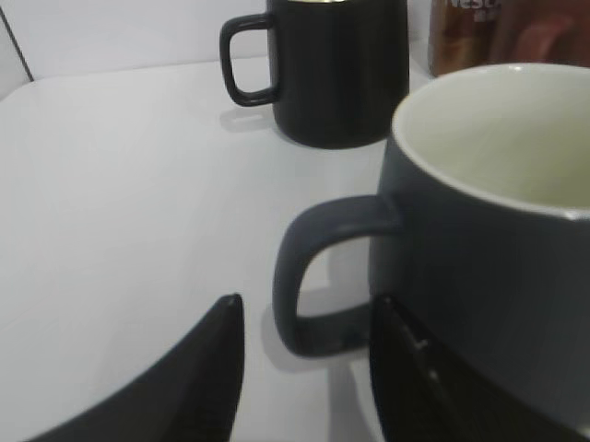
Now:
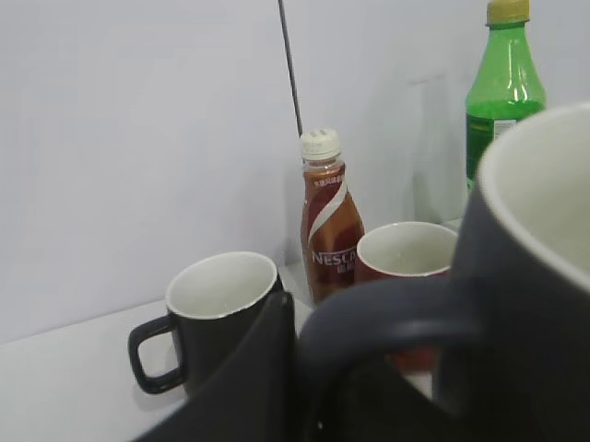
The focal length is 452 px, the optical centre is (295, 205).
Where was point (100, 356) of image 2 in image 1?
[192, 89]
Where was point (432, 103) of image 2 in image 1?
out of view
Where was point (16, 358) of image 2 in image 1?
[111, 83]
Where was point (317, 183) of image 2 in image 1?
out of view
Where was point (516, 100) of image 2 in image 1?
out of view
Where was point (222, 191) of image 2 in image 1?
out of view
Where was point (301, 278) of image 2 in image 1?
[419, 53]
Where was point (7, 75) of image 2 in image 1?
out of view
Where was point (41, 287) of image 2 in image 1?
[139, 15]
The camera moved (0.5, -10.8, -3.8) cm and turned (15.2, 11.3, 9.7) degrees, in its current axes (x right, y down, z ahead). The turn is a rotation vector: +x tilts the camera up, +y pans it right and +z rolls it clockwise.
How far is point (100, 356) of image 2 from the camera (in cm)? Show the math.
In image 1: (192, 89)
Lens distortion: small
With the camera's turn undone = (192, 89) rotated by (-15.2, -11.3, -9.7) degrees = (88, 235)
Disparity in y = 235 - 356 = -121 px
Pixels from centre = 235 - 205 = 30 px
Depth = (focal length × move down - pixels from centre × move ahead) / disparity = (452 × (-10.8) - 30 × (-3.8)) / (-121) = (-4881.6 - (-114)) / (-121) = -4767.6 / (-121) = 39.4 cm
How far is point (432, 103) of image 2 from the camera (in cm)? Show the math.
In image 1: out of view, so can't triangulate
Depth by eye ≈ 48.3 cm
